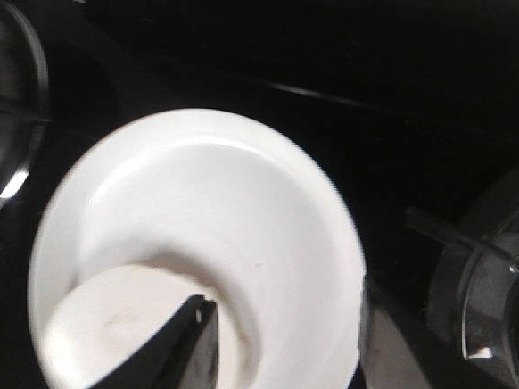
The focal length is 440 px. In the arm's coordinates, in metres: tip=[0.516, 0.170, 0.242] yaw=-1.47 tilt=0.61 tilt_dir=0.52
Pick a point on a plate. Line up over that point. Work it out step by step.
Plate: pixel (264, 205)
Spot straight below the gripper: (345, 307)
Error right in the picture: about -0.040 m
Error up in the picture: about 0.052 m
Picture right, in the arm's axes = (cos(yaw), sin(yaw)) = (cos(-1.47), sin(-1.47)) = (0.101, -0.995)
Picture up, in the arm's axes = (-sin(yaw), cos(yaw)) = (0.995, 0.101)
Move = error right * picture right + error up * picture up = -0.040 * (0.101, -0.995) + 0.052 * (0.995, 0.101) = (0.048, 0.045) m
Goal = tip + move = (0.516, 0.170) + (0.048, 0.045) = (0.564, 0.215) m
Length of the move = sqrt(0.048^2 + 0.045^2) = 0.066 m
Lined up to begin with (within 0.02 m)? 0.066 >= 0.02, so no
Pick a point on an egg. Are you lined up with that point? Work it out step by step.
Egg: pixel (112, 312)
Spot straight below the gripper: (345, 307)
Error right in the picture: about -0.132 m
Error up in the picture: about -0.002 m
Picture right, in the arm's axes = (cos(yaw), sin(yaw)) = (cos(-1.47), sin(-1.47)) = (0.101, -0.995)
Picture up, in the arm's axes = (-sin(yaw), cos(yaw)) = (0.995, 0.101)
Move = error right * picture right + error up * picture up = -0.132 * (0.101, -0.995) + (-0.002) * (0.995, 0.101) = (-0.015, 0.131) m
Goal = tip + move = (0.516, 0.170) + (-0.015, 0.131) = (0.501, 0.301) m
Length of the move = sqrt((-0.015)^2 + 0.131^2) = 0.132 m
Lined up (within 0.02 m)? 0.132 >= 0.02, so no
